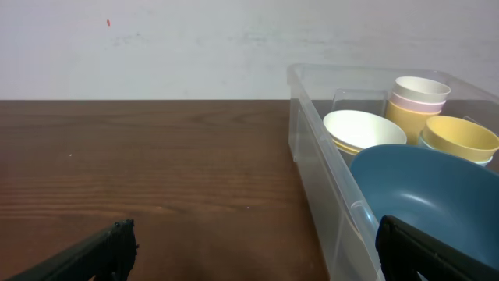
Q: How far must the jaws travel forward to reach the level of the blue bowl at (429, 187) (cm)? Leave out the unit.
A: 16.0
Q: Sideways distance, fingertips to the white bowl at (362, 128) (cm)?
A: right: 17.7
Q: Which way should I jog the tool to line it up with the blue bowl at (429, 187), left or right?
A: right
